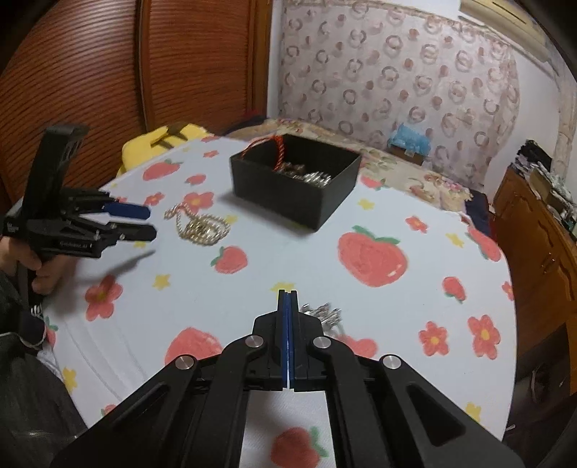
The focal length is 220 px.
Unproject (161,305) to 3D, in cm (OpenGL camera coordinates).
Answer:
(-11.1, -5.5, -16.8)

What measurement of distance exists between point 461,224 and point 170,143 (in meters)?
0.842

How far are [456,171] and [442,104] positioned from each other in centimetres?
62.0

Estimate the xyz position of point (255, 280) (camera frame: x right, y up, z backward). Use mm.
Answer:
(-29, -33, -195)

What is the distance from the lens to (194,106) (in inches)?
34.88

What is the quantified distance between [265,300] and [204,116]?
3.763ft

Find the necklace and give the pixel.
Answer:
[200,227]

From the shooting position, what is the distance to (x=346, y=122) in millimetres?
1845

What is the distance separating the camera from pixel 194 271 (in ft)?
0.650

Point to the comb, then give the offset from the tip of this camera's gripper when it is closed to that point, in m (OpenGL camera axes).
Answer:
[325, 313], offset (0.029, -0.021, -0.044)

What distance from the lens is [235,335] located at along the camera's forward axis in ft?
0.516

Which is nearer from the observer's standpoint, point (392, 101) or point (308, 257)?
point (308, 257)

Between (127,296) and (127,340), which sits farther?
(127,296)

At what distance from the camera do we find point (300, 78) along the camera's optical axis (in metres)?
1.755

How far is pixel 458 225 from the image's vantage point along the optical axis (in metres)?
0.273

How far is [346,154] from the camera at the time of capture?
29.0 centimetres

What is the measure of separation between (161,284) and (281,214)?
153mm

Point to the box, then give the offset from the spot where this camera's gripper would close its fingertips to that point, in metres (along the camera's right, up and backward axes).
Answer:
(289, 202), offset (0.000, 0.081, -0.110)

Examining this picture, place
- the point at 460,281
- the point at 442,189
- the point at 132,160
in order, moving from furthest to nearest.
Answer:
1. the point at 442,189
2. the point at 132,160
3. the point at 460,281

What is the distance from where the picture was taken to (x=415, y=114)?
146.1 cm
